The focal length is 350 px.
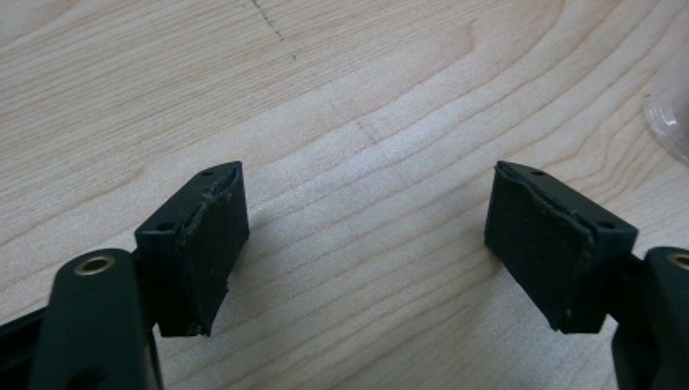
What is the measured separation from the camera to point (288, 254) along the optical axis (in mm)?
100

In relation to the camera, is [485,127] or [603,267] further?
[485,127]

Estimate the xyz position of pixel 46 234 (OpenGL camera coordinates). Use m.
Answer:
(-0.085, -0.012, -0.100)

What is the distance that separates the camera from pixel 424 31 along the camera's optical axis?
0.138 metres

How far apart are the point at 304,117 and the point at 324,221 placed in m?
0.038

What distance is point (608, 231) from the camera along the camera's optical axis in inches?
2.42

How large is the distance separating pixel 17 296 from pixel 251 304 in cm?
6.2

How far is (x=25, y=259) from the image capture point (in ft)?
0.318

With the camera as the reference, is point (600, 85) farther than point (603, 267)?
Yes

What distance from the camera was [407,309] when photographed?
94mm

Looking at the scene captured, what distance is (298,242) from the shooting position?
10.1 cm

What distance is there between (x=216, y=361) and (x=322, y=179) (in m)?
0.058

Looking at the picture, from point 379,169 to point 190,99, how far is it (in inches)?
2.74

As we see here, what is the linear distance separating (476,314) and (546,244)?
31mm

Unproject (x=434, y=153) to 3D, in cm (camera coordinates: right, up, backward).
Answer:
(3.0, 1.3, -11.5)

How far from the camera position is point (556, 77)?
0.130 meters

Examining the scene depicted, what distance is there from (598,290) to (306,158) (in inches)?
3.22

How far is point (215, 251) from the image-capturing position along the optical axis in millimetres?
76

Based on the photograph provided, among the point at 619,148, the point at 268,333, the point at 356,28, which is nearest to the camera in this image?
the point at 268,333

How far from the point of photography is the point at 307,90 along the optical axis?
0.124 metres

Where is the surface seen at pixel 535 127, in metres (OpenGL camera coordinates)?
(0.066, 0.023, -0.120)

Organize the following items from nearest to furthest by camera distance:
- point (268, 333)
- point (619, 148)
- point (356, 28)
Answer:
point (268, 333) < point (619, 148) < point (356, 28)

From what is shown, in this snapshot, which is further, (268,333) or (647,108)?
(647,108)
